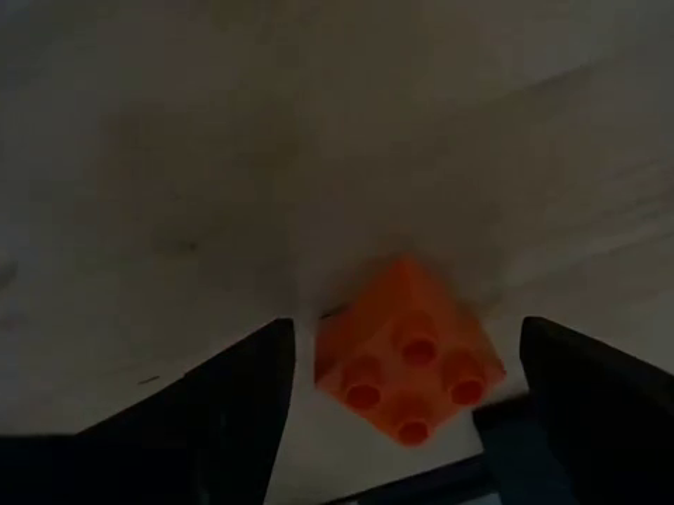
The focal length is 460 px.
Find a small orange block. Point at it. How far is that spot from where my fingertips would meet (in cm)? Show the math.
Where the fingertips would meet: pixel (412, 336), depth ≈ 11.0 cm
Small orange block: pixel (409, 365), depth ≈ 9.6 cm
Ahead = object depth - fingertip depth = 9.6 - 11.0 = -1.4 cm
Right of the fingertips ≈ -0.2 cm
Down from the fingertips ≈ 0.4 cm
Distance = sqrt(ahead^2 + right^2 + down^2) = sqrt((-1.4)^2 + (-0.2)^2 + 0.4^2) = 1.5 cm
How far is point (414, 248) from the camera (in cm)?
11.1
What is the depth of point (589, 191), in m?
0.107
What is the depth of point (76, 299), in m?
0.112
